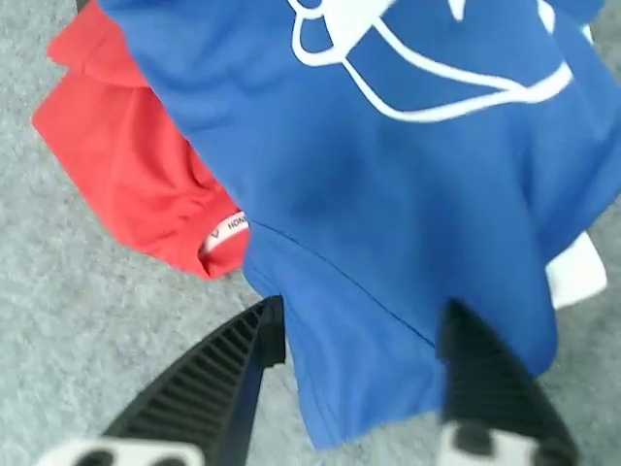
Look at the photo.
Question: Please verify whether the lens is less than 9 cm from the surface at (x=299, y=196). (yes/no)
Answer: No.

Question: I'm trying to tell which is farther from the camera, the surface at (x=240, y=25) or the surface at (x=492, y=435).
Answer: The surface at (x=240, y=25).

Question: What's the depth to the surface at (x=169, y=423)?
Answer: 8.3 cm.

